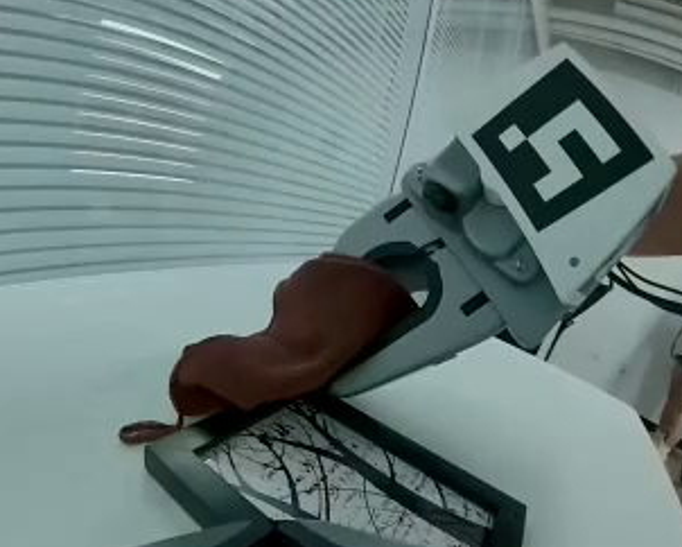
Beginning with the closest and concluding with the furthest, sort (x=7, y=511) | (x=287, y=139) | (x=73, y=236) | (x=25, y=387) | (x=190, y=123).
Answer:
1. (x=7, y=511)
2. (x=25, y=387)
3. (x=73, y=236)
4. (x=190, y=123)
5. (x=287, y=139)

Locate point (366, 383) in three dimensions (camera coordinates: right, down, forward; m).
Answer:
(0.015, 0.059, 0.179)

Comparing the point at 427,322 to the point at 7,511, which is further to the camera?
the point at 427,322

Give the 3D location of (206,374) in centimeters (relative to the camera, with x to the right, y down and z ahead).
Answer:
(-7.0, 5.1, 16.4)

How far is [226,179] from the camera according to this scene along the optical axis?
534 mm

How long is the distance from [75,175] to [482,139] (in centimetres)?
42.0

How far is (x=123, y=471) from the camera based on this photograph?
0.389 ft

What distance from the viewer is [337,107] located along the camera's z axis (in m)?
0.70

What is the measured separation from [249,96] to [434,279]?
0.49 meters

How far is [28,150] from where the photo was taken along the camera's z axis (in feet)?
0.94

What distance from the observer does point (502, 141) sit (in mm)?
136

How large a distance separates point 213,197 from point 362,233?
15.53 inches

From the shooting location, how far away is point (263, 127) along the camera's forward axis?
1.854 ft

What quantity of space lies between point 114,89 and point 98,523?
1.462 feet

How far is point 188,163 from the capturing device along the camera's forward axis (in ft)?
1.54

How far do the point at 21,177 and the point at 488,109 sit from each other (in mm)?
432

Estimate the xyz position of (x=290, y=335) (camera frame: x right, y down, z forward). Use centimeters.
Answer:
(-2.8, 3.4, 18.6)

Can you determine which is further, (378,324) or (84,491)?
(378,324)

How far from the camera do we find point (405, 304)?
7.49 inches

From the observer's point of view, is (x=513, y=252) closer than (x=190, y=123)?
Yes

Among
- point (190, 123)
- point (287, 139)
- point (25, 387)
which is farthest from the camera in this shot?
point (287, 139)

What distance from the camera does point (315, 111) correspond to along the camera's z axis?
65.6cm

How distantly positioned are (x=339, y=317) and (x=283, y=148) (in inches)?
20.18
